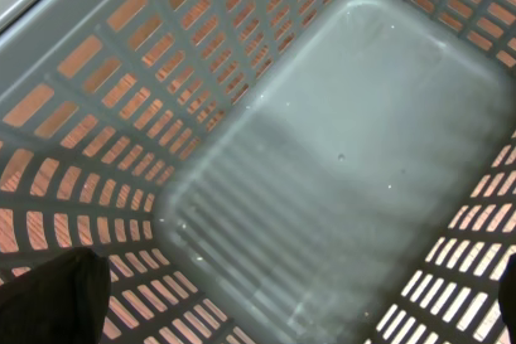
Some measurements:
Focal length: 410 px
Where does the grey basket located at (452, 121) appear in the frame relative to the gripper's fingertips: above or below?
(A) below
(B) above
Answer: (B)
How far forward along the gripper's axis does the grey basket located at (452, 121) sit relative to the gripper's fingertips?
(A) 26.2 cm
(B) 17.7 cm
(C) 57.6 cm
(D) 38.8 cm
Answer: (A)
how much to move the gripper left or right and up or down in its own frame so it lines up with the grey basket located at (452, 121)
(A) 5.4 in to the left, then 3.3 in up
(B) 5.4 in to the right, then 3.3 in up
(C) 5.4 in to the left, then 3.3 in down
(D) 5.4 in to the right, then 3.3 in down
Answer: (D)
